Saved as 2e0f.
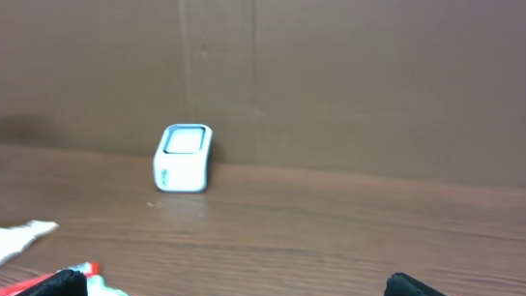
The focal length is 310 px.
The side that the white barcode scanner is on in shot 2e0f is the left.
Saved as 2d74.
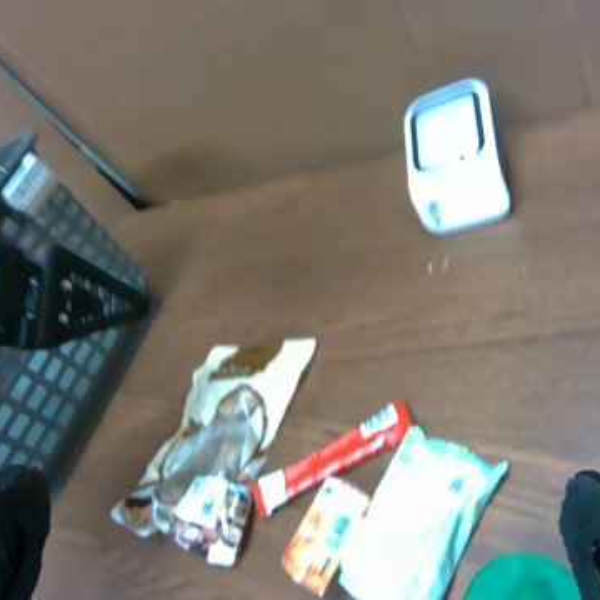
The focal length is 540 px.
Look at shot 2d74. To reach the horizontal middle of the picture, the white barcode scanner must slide left.
